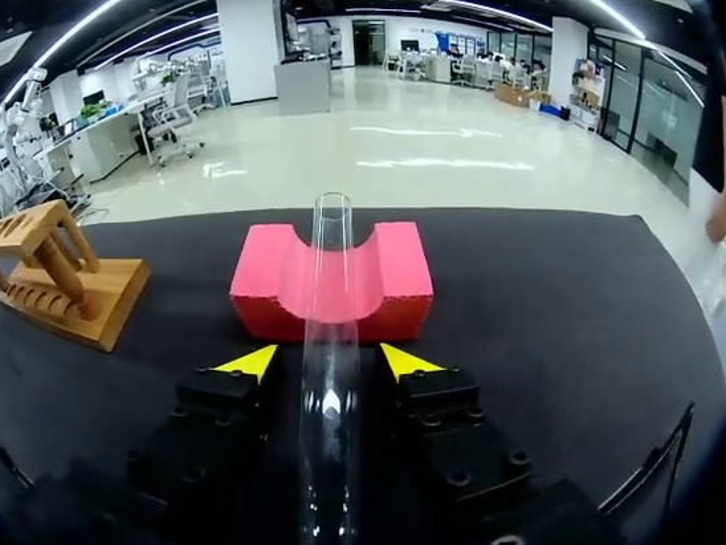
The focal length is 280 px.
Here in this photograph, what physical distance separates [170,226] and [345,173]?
6.202 feet

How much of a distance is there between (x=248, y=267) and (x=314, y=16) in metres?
6.679

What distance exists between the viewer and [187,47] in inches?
138.90

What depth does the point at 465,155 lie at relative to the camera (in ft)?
7.522

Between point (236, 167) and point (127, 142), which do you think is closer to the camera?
point (236, 167)

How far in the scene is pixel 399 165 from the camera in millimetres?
2077

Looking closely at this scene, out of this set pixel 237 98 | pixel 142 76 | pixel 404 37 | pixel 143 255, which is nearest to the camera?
pixel 143 255

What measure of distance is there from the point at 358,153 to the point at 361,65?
14.775 feet

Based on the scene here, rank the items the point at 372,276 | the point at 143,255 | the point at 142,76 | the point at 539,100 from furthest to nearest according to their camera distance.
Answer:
the point at 539,100 > the point at 142,76 > the point at 143,255 > the point at 372,276

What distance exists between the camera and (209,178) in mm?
1932

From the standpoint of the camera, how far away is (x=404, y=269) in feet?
0.370

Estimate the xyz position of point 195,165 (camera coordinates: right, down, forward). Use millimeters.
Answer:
(-1566, -991, 2149)

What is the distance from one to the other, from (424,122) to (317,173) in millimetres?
1739

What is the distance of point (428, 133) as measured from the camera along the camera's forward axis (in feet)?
8.723

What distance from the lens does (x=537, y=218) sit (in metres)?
0.210

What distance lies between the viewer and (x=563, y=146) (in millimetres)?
2861

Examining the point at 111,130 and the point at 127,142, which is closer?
the point at 111,130

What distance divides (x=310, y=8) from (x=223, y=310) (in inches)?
261.29

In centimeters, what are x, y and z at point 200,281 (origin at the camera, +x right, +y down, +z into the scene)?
(-9.9, 0.8, 15.1)

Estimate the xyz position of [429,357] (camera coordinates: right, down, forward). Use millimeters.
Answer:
(32, 40, 124)

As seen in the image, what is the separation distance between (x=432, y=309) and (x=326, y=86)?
3.580 m

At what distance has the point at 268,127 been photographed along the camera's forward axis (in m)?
2.808
